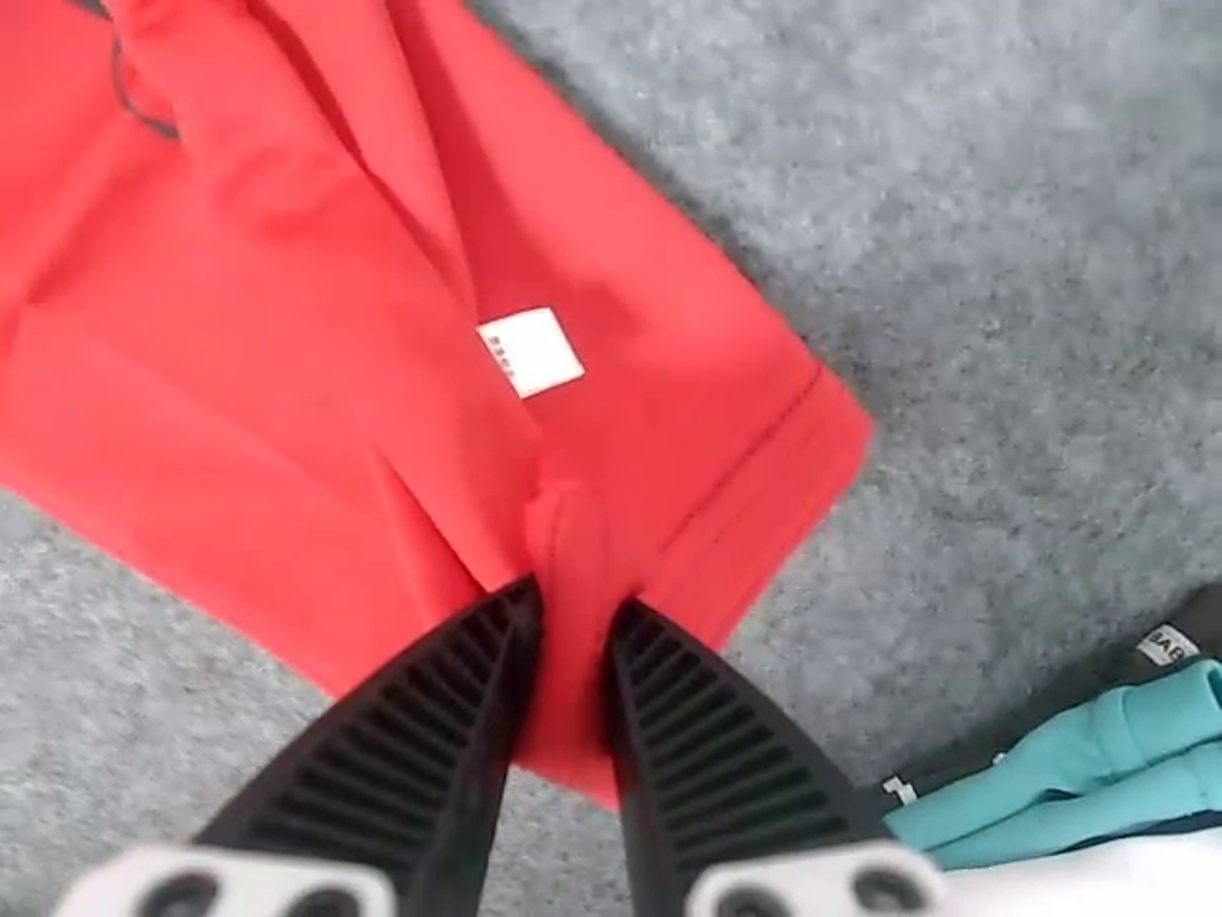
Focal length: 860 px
[INFO] viewer distance to the white tag: 180 mm.
[INFO] breadth of the white tag: 15 mm.
[INFO] spatial distance the red shirt at pixel [287, 383] to the white tag at pixel [529, 350]: 52 mm.
